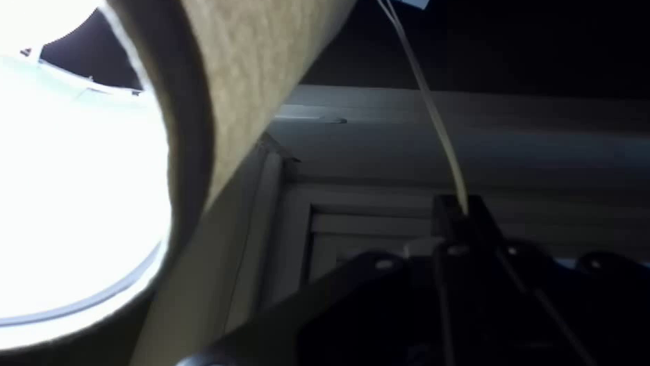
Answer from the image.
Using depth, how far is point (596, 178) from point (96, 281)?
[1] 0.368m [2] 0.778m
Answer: 1
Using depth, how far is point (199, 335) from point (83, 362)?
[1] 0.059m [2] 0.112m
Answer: 1
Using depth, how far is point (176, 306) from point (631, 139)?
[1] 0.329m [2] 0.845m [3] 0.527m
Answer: 1
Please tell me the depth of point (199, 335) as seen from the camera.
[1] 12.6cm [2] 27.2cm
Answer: 2
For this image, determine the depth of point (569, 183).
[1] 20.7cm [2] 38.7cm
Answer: 2
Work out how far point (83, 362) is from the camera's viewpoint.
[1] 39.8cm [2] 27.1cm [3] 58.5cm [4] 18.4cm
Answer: 2
